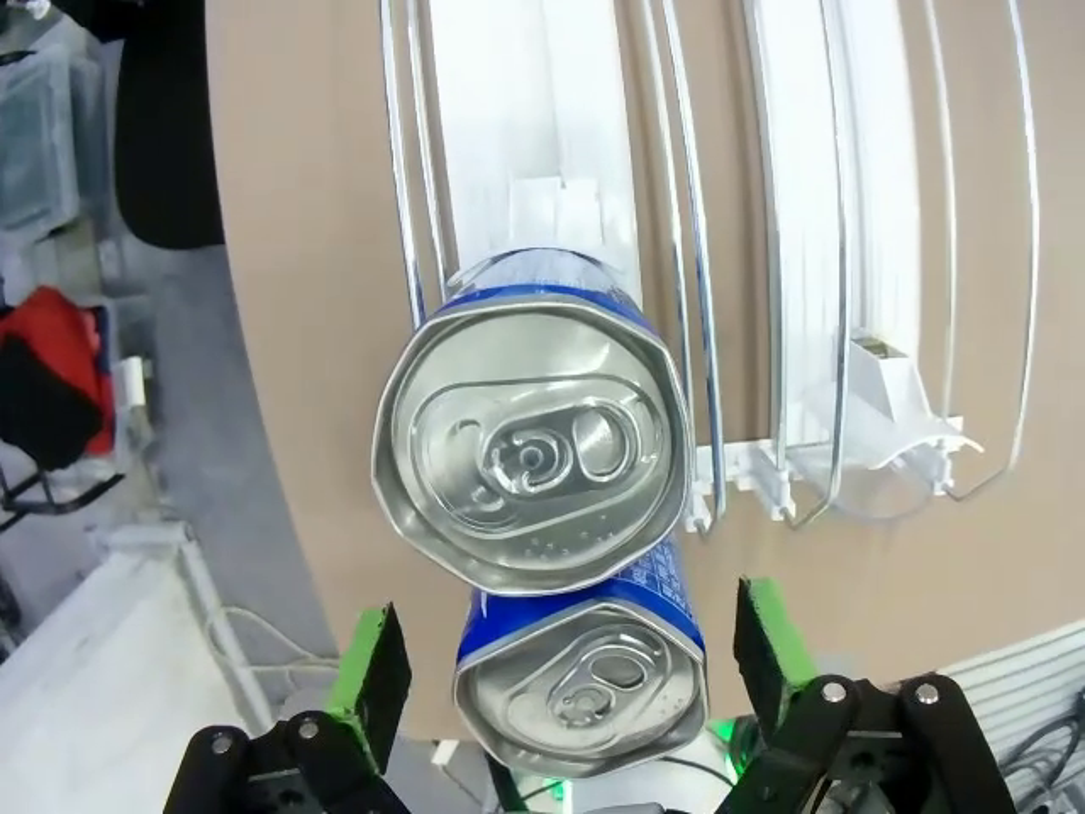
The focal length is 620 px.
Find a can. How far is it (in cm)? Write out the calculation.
Position in the image: (533, 440)
Edges: (392, 521), (658, 339)
Size in pixels = sqrt((658 - 392)^2 + (521 - 339)^2) = 322 px
Real size: about 5.2 cm
Distance from the camera = focal length * real size / size in pixels = 620 * 5.2 / 322 = 10.0 cm
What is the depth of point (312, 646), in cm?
139.3
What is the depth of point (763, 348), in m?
0.23
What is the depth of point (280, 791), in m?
0.08
